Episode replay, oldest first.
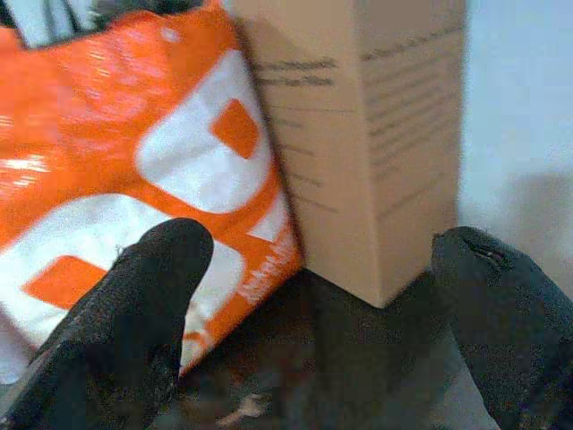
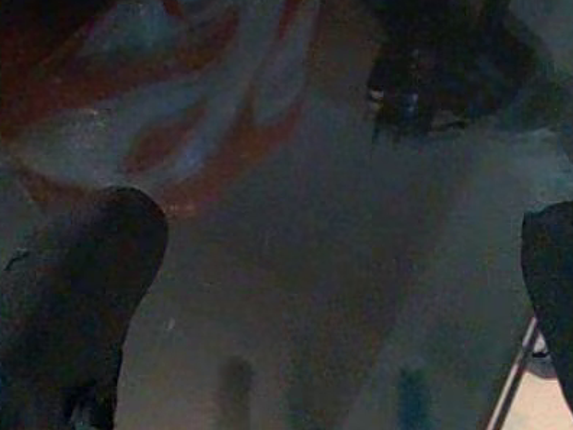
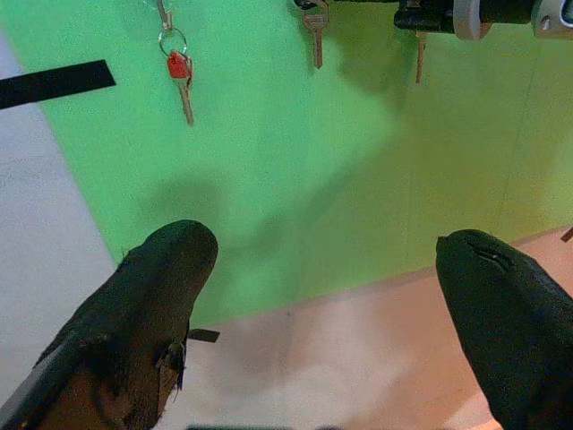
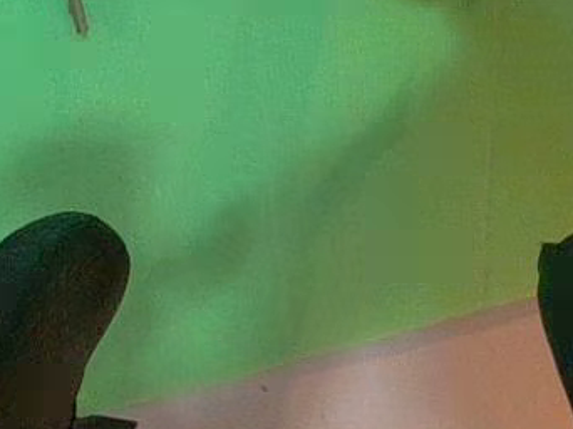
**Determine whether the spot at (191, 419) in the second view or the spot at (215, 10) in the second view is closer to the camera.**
Should be the spot at (191, 419) in the second view.

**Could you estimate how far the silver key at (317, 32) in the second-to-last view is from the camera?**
Somewhere near 25 centimetres.

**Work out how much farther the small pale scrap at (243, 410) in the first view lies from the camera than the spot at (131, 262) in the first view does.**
That's about 29 centimetres.

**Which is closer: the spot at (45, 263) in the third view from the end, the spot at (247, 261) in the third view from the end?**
The closer one is the spot at (45, 263) in the third view from the end.

